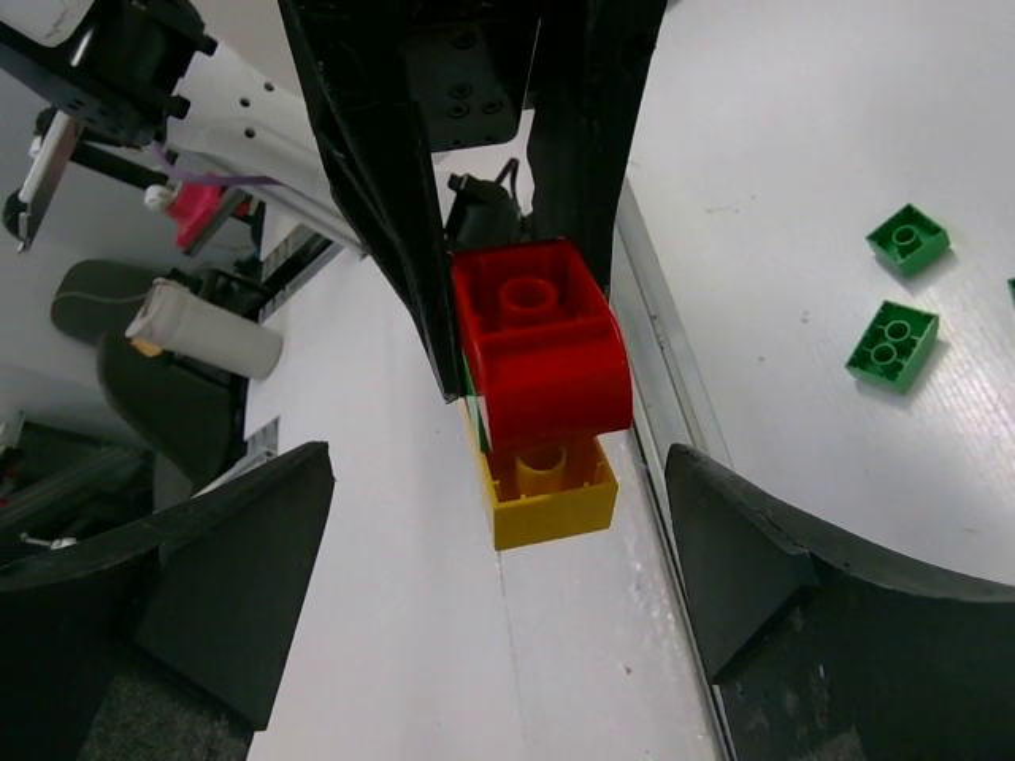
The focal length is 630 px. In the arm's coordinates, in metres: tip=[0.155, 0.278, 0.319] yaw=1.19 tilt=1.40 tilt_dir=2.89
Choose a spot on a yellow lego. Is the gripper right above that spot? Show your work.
Yellow lego: at (551, 485)
Spot straight below the gripper: (521, 466)
Error right in the picture ≈ 0.005 m
Error up in the picture ≈ -0.004 m
Picture right, in the arm's axes = (cos(yaw), sin(yaw)) = (cos(1.19), sin(1.19)) = (0.372, 0.928)
Picture up, in the arm's axes = (-sin(yaw), cos(yaw)) = (-0.928, 0.372)
Move = error right × picture right + error up × picture up = 0.005 × (0.372, 0.928) + (-0.004) × (-0.928, 0.372) = (0.006, 0.003) m
New position = tip + move = (0.155, 0.278) + (0.006, 0.003) = (0.161, 0.281) m
Length of the move = √(0.006² + 0.003²) = 0.007 m
Lined up (within 0.02 m)? 0.007 < 0.02, so yes
